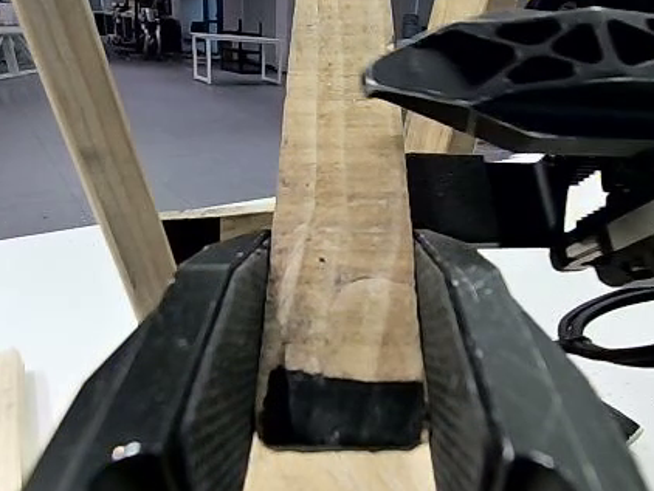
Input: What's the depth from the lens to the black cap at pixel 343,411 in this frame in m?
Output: 0.079 meters
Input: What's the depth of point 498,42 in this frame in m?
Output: 0.099 meters
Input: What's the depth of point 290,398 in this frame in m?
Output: 0.081 meters
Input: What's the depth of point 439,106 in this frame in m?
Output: 0.104 meters
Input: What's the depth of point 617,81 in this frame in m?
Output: 0.089 meters
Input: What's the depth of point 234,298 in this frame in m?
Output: 0.075 meters
